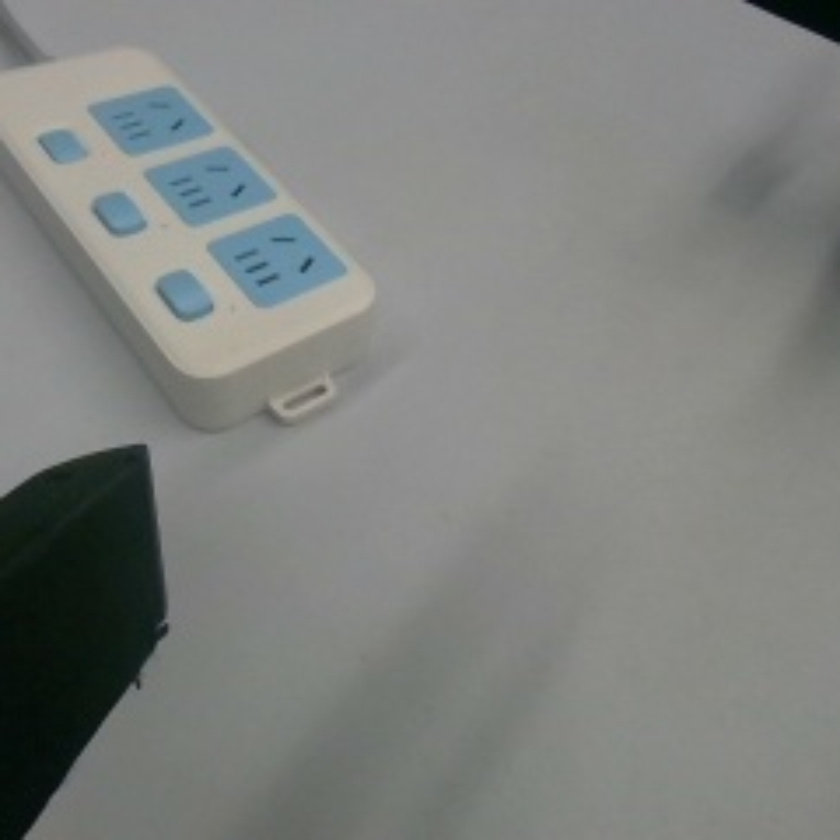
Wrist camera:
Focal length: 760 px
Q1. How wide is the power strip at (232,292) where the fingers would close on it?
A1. around 74 mm

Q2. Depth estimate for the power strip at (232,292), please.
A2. around 236 mm

